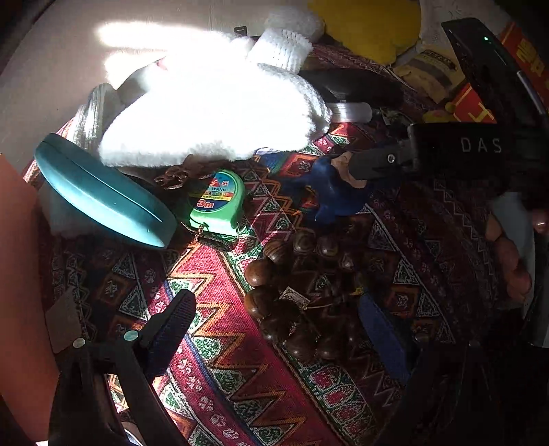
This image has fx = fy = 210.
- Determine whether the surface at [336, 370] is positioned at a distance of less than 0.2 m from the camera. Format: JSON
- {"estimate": true}
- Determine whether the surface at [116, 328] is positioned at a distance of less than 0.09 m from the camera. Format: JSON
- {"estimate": false}
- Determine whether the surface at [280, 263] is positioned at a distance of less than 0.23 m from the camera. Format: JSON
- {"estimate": true}
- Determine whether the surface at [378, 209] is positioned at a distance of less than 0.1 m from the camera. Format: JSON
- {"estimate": false}
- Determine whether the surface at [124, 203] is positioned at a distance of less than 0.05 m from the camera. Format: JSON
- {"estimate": false}
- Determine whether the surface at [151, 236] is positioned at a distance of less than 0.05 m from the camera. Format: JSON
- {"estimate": false}
